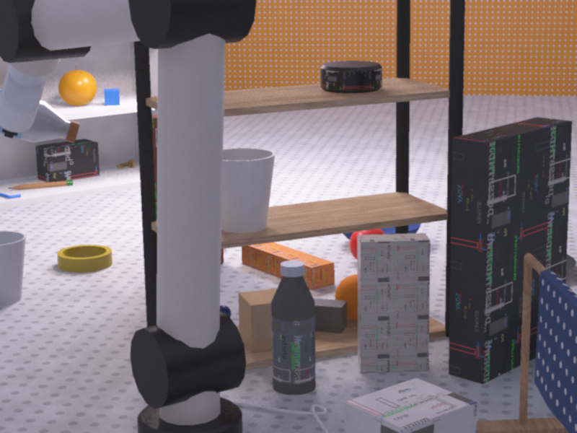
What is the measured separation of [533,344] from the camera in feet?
5.440

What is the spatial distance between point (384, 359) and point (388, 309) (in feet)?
0.230

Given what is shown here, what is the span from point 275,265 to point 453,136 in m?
0.487

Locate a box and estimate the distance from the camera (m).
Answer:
(278, 253), 2.058 m

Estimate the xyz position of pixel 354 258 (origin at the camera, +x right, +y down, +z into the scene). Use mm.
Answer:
(116, 74, 2157)

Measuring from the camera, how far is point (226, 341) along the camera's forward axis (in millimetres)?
1381

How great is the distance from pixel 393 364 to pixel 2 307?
66.1 cm

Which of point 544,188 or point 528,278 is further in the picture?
point 544,188

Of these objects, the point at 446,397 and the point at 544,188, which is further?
the point at 544,188

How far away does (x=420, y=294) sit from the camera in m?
1.602

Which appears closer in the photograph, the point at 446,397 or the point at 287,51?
the point at 446,397

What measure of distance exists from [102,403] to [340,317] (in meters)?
0.380

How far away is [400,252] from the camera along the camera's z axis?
1.587 metres

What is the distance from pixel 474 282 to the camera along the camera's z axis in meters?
1.558

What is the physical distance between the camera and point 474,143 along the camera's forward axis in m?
1.517

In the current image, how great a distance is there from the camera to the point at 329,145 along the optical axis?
3197mm

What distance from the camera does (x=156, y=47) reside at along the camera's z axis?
1245 millimetres

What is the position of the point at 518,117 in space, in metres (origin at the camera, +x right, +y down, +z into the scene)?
(0.671, -0.289, 3.576)
